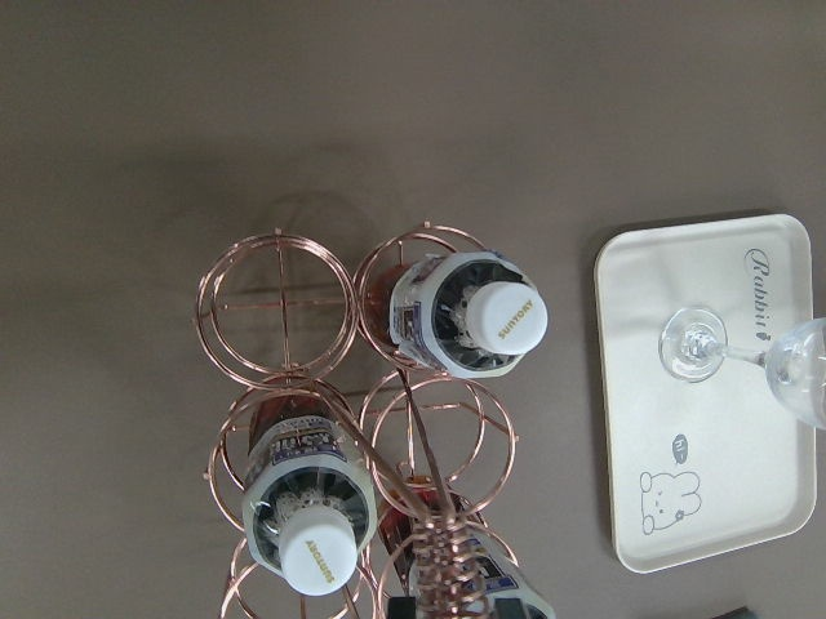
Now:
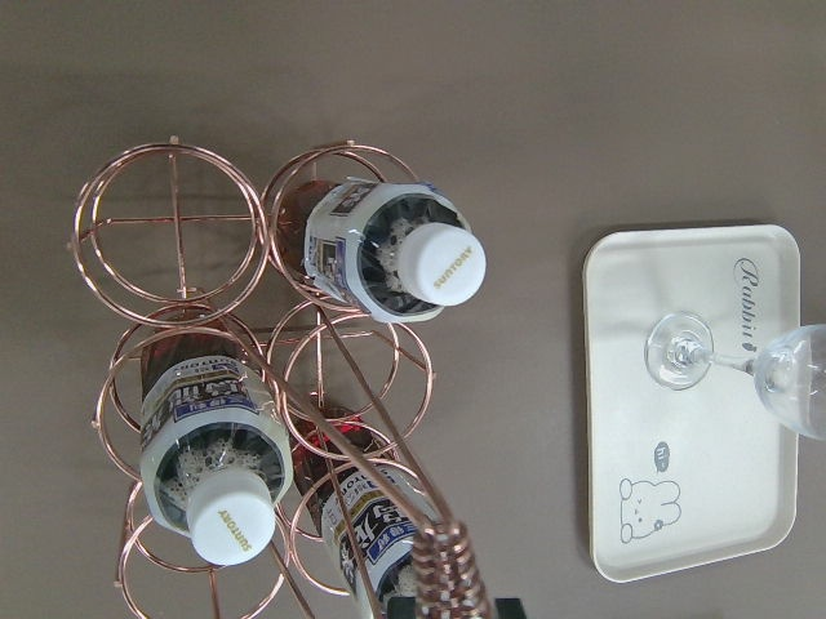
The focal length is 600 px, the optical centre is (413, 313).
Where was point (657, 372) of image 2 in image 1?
[672, 365]
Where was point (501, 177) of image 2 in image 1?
[509, 184]
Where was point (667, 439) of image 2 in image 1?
[685, 431]
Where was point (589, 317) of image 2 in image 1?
[602, 317]
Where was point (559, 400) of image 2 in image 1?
[576, 398]
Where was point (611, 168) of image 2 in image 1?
[617, 168]
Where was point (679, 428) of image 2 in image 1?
[696, 420]
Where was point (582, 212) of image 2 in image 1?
[591, 213]
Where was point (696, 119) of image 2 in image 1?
[700, 114]
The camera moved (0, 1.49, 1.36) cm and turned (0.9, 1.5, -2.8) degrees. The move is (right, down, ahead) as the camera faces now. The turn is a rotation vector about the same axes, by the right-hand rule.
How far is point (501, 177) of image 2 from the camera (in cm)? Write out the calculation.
Match in image 1: (509, 184)
Lens distortion: small
Without the rotation = (509, 184) rotated by (-0.9, -1.5, 2.8) degrees = (499, 199)
Shift in y = 199 - 177 = 22 px
Pixels from centre = 199 - 313 = -114 px
Depth = (focal length * move down - pixels from centre * move ahead) / shift = (600 * 1.49 - (-114) * 1.36) / 22 = (894 - (-155.04)) / 22 = 1049.04 / 22 = 47.7 cm
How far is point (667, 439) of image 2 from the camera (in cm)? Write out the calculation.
Match in image 1: (685, 431)
Lens distortion: small
Without the rotation = (685, 431) rotated by (-0.9, -1.5, 2.8) degrees = (661, 452)
Shift in y = 452 - 439 = 13 px
Pixels from centre = 452 - 313 = 139 px
Depth = (focal length * move down - pixels from centre * move ahead) / shift = (600 * 1.49 - 139 * 1.36) / 13 = (894 - 189.04) / 13 = 704.96 / 13 = 54.2 cm
